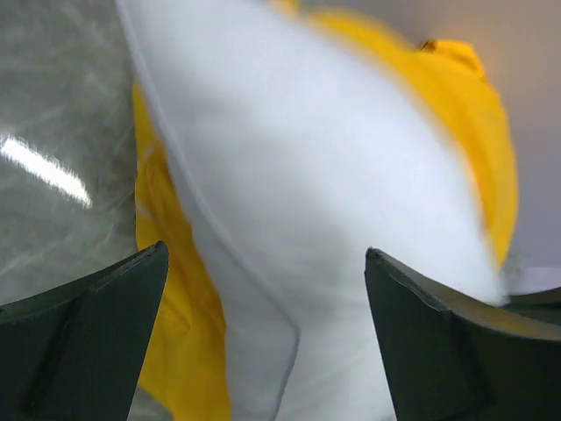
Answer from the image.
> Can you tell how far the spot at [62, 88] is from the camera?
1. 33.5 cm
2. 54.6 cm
1
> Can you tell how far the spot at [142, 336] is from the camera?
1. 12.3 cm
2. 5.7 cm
1
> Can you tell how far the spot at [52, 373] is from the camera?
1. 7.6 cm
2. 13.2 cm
1
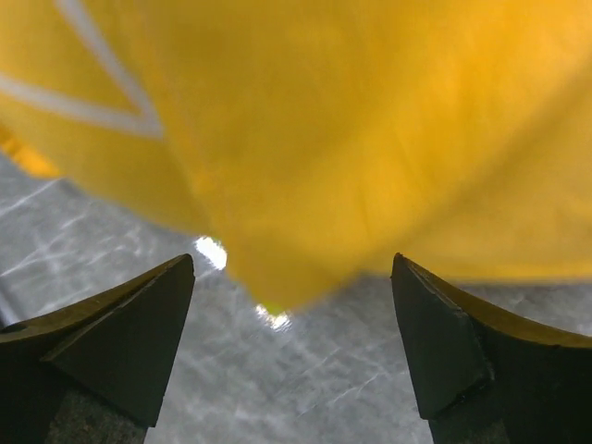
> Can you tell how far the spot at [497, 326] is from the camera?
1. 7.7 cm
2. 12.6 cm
1
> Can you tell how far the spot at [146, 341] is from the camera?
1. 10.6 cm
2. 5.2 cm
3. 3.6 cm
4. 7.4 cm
1
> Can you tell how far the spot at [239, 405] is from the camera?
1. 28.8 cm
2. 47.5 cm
1
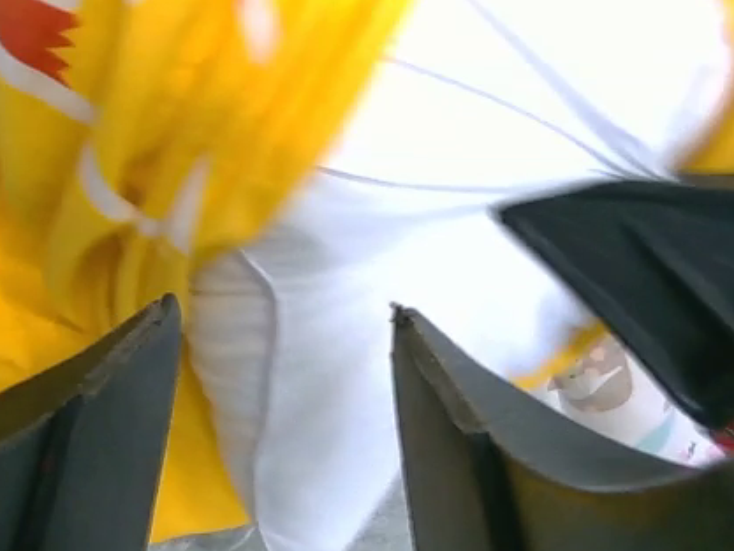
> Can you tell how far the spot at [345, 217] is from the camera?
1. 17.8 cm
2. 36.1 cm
1
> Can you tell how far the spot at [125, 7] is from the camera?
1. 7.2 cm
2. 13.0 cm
2
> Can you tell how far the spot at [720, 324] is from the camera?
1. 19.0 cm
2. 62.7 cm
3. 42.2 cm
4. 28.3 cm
1
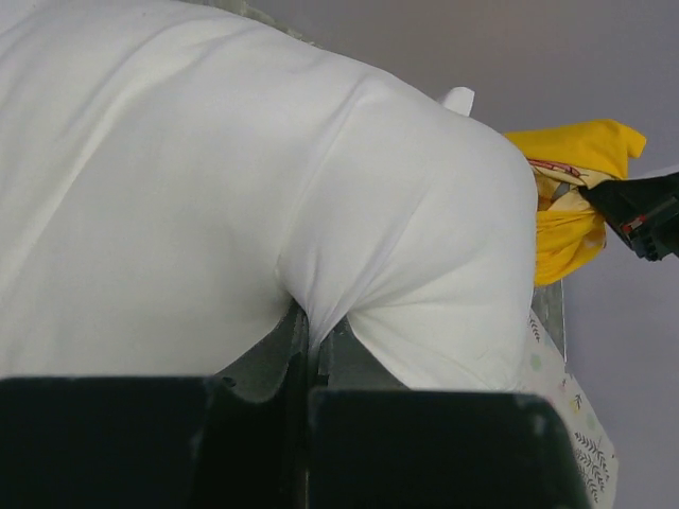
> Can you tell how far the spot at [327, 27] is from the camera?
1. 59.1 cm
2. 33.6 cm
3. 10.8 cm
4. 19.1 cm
1
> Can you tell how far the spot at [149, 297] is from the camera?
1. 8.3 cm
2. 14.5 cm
2
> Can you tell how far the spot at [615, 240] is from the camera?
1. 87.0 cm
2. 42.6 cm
1
